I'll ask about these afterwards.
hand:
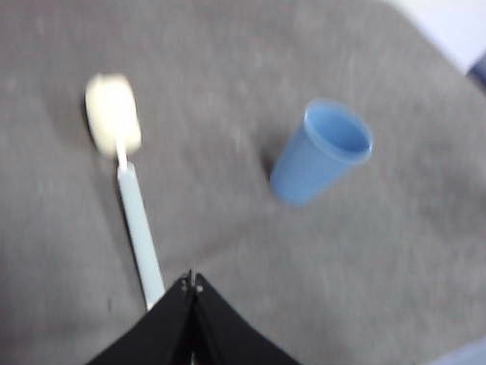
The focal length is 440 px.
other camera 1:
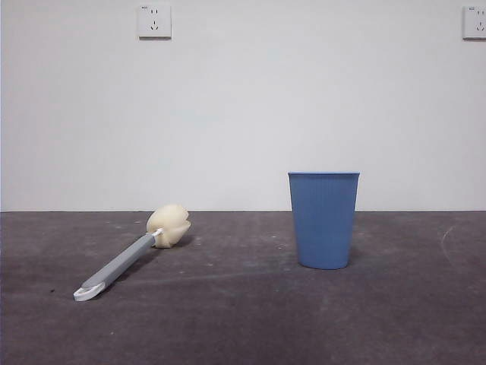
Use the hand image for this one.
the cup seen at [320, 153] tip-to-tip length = 12 cm
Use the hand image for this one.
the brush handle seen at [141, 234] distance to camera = 42 cm
